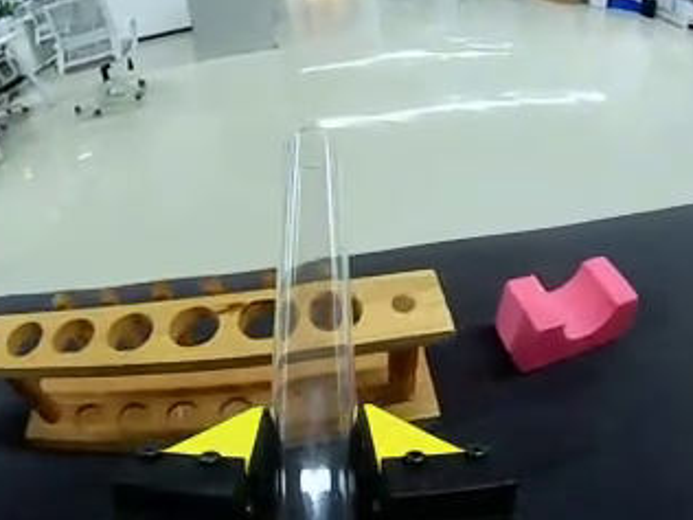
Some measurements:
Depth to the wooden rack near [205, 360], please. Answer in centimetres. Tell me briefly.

Seen from the camera, the wooden rack near [205, 360] lies at a depth of 17.3 cm.

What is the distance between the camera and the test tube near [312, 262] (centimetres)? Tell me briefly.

Relative to the camera, the test tube near [312, 262] sits at a depth of 14.3 cm.

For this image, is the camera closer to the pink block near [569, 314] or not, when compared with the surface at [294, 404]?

no

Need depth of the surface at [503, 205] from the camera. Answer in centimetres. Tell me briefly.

The surface at [503, 205] has a depth from the camera of 172.8 cm.

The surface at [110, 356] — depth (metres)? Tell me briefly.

The estimated depth of the surface at [110, 356] from the camera is 0.172 m.

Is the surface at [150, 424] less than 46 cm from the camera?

yes

